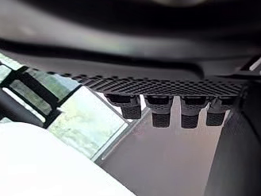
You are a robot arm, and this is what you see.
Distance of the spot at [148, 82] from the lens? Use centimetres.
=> around 7.6 centimetres
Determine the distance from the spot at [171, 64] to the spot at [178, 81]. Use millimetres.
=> around 12 millimetres
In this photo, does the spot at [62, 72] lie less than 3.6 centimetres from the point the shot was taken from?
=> no
